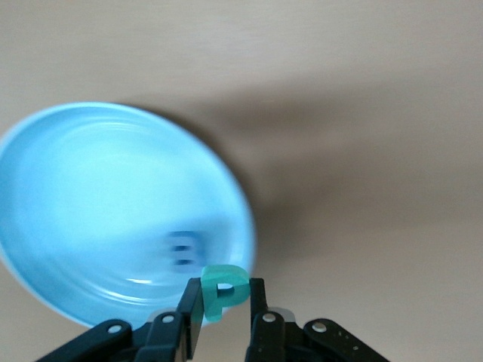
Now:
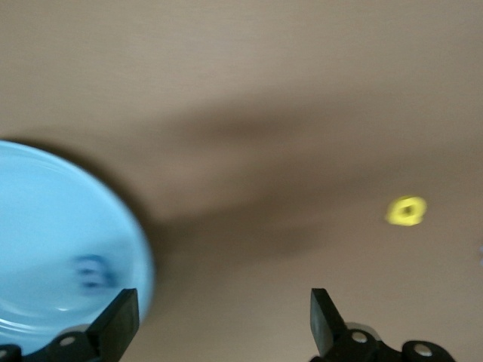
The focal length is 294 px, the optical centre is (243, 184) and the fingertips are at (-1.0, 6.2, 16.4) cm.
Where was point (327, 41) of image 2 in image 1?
out of view
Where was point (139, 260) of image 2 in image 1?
[239, 242]
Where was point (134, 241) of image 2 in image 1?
[239, 223]
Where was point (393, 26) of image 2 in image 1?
out of view
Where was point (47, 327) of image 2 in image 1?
[136, 298]
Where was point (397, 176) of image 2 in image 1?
out of view
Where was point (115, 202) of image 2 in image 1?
[228, 178]
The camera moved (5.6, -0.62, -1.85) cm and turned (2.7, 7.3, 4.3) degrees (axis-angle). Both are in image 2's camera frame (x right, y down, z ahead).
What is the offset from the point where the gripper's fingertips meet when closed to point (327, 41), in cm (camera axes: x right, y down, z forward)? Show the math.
Match in image 1: out of view, so can't triangulate
Depth by eye: about 20.9 cm
Right of the camera = (x - centre x) * depth / focal length = (327 - 243) * 20.9 / 294 = 6.0 cm
Down from the camera = (y - centre y) * depth / focal length = (41 - 184) * 20.9 / 294 = -10.2 cm
Offset = (right, down, depth) - fingertips = (6.0, -10.2, 20.9) - (-1.0, 6.2, 16.4) = (7.0, -16.4, 4.5) cm
Between the fingers? no
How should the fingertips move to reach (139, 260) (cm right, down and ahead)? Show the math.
Match in image 1: (239, 242)
Lens distortion: small
Without the rotation = (239, 242) rotated by (-2.7, -7.3, -4.3) degrees = (206, 259)
Shift in x = 206 - 139 = 67 px
Pixels from centre = 206 - 243 = -37 px
Depth = (focal length * move right - pixels from centre * move ahead) / shift = (294 * 5.6 - (-37) * (-1.85)) / 67 = (1646.4 - 68.45) / 67 = 1577.95 / 67 = 23.6 cm
Right of the camera = (x - centre x) * depth / focal length = (139 - 243) * 23.6 / 294 = -8.3 cm
Down from the camera = (y - centre y) * depth / focal length = (260 - 184) * 23.6 / 294 = 6.1 cm
Offset = (right, down, depth) - fingertips = (-8.3, 6.1, 23.6) - (-1.0, 6.2, 16.4) = (-7.3, -0.1, 7.2) cm
Between the fingers? no
